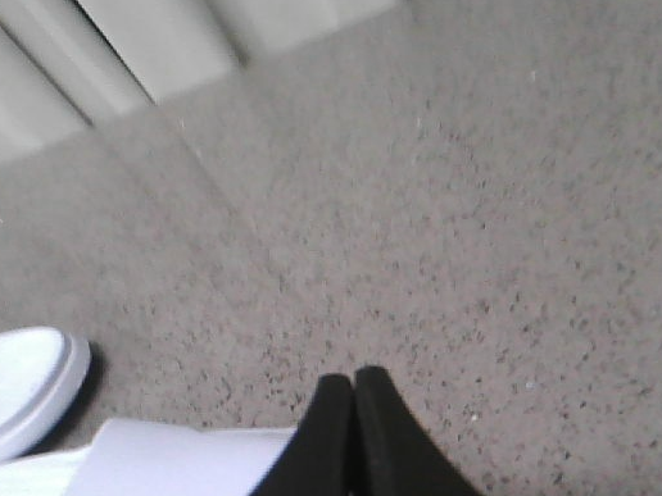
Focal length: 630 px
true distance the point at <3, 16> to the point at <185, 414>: 0.455 metres
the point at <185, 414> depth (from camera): 0.300 metres
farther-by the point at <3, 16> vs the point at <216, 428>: 0.291 metres
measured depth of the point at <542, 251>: 0.271 metres
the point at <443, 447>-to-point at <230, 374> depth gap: 0.076 metres
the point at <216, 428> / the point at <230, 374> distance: 0.029 metres
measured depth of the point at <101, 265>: 0.432 metres
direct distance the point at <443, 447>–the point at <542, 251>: 0.097 metres
